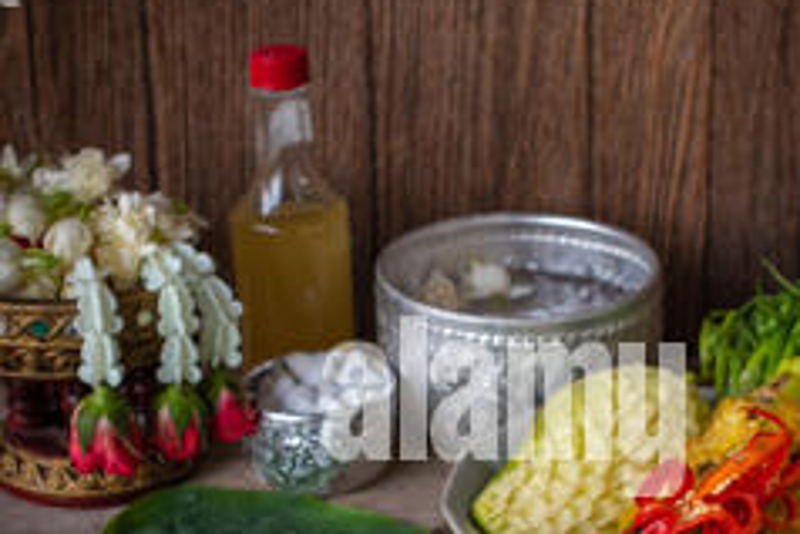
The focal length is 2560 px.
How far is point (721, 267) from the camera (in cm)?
137.4
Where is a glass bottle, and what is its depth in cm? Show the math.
Location: (290, 223)
Edges: (277, 45), (297, 347)
Size in the image = sqrt((297 - 277)^2 + (347 - 45)^2) = 303 px
True size: about 14.7 cm
Depth = focal length * true size / size in the image = 2560 * 14.7 / 303 = 124.2 cm
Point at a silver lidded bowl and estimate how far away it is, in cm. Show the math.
Location: (532, 253)
Edges: (378, 310), (660, 270)
Size in the image = sqrt((660 - 378)^2 + (310 - 270)^2) = 285 px
True size: about 14.1 cm
Depth = focal length * true size / size in the image = 2560 * 14.1 / 285 = 126.7 cm
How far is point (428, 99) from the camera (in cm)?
132.2
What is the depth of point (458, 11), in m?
1.299
